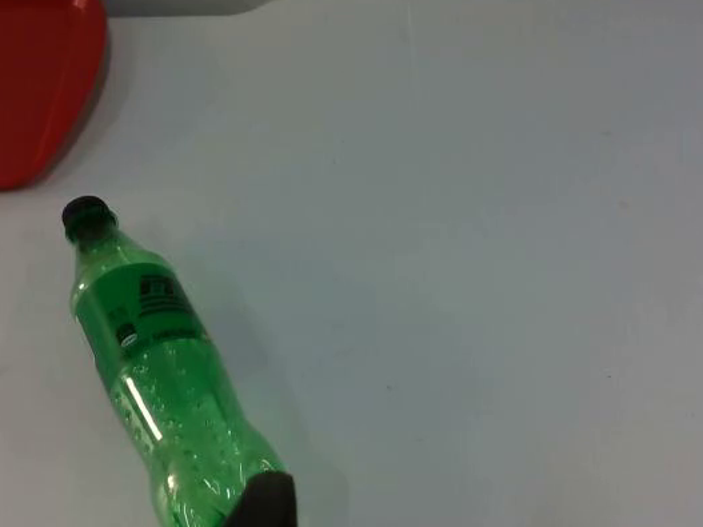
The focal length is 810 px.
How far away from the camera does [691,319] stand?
49.1cm

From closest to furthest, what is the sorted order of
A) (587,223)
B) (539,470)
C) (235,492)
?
(235,492) < (539,470) < (587,223)

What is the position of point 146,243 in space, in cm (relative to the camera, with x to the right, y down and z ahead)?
(-13.5, -1.3, 53.2)

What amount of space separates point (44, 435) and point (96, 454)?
32mm

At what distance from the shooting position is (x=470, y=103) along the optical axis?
0.630 metres

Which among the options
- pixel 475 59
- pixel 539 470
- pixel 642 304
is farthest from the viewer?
pixel 475 59

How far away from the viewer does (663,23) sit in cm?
70.0

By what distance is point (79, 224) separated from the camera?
19.23 inches

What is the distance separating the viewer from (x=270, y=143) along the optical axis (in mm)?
599

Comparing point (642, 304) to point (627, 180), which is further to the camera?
point (627, 180)

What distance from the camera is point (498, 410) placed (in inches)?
17.64

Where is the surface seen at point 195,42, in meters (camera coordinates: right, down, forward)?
(-0.130, -0.184, 0.686)

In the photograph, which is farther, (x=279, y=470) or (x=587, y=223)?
(x=587, y=223)

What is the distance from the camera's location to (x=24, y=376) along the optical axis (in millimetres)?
462

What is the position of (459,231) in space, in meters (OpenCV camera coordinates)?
(0.071, -0.021, 0.540)

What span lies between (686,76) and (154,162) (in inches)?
16.23

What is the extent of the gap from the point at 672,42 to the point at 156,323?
49.6 cm

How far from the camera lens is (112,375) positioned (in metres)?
0.408

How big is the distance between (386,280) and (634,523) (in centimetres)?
19.8

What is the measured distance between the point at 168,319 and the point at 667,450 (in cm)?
27.1

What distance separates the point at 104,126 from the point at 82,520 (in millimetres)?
316

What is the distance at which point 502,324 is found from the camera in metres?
0.488

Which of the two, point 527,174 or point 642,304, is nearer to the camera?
point 642,304
